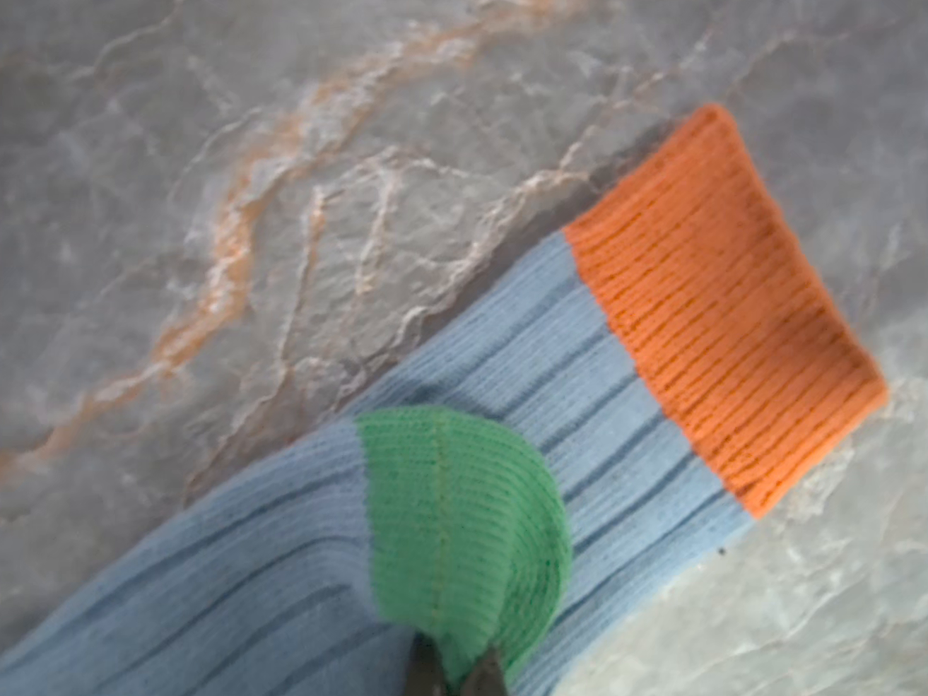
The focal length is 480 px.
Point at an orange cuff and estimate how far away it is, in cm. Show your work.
Pixel: (764, 379)
Opposite edges: (639, 167), (813, 464)
Apparent span = √((813 − 639)² + (464 − 167)²) = 344 px
Actual span ≈ 7.1 cm
Depth = focal length × actual span / apparent span = 480 × 7.1 / 344 = 9.9 cm
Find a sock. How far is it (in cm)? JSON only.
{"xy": [665, 373], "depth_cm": 10.0}
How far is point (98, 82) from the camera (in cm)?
8.3
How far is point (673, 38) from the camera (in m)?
0.096
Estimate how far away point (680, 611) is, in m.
0.110
